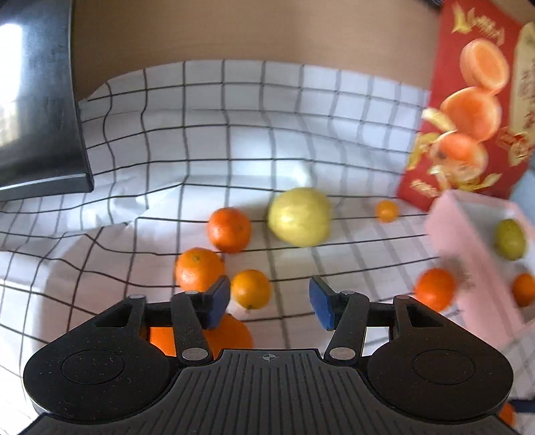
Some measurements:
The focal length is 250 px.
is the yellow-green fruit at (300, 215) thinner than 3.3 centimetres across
no
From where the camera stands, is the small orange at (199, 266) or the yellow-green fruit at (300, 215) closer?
the small orange
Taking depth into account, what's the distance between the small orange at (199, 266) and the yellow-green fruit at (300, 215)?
10.1 centimetres
